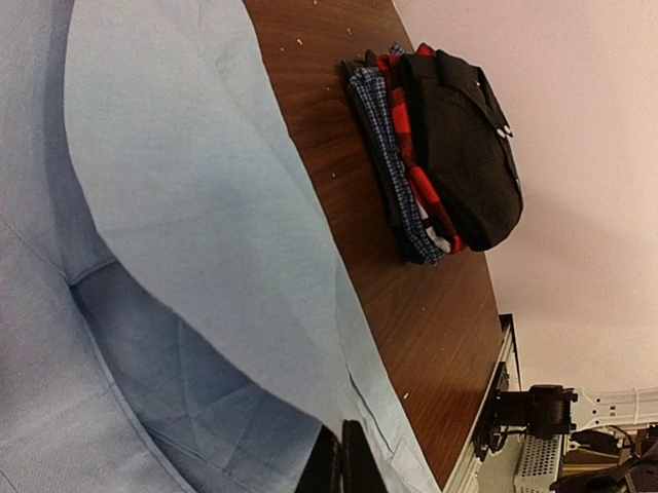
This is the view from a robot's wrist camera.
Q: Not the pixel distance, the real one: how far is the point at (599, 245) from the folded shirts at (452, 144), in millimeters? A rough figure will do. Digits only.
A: 429
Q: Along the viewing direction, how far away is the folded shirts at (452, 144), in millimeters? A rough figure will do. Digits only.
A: 314
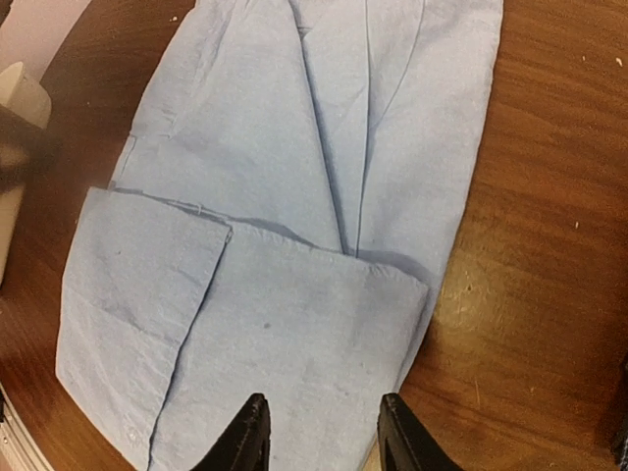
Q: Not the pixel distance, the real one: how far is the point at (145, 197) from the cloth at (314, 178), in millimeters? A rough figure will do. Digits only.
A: 125
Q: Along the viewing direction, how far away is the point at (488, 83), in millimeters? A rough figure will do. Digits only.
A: 164
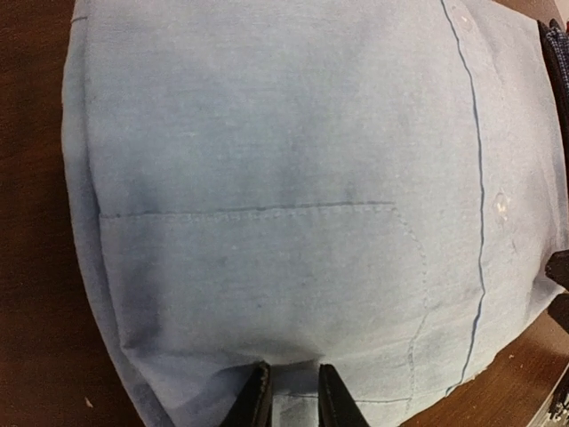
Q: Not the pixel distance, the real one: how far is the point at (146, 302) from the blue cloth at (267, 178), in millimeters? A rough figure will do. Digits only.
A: 46
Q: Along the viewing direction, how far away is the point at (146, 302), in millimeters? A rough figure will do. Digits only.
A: 71
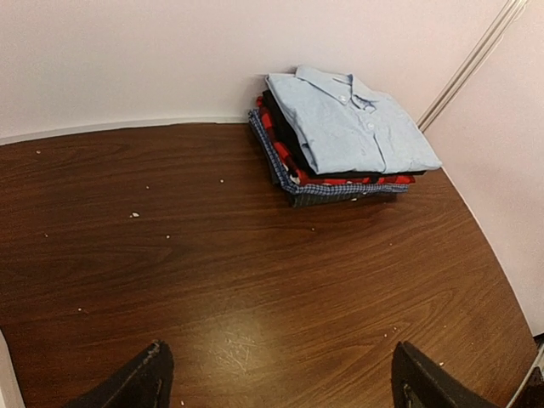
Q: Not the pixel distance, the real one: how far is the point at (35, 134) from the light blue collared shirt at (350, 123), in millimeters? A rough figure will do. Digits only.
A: 519
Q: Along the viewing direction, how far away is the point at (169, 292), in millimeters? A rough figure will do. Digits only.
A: 306
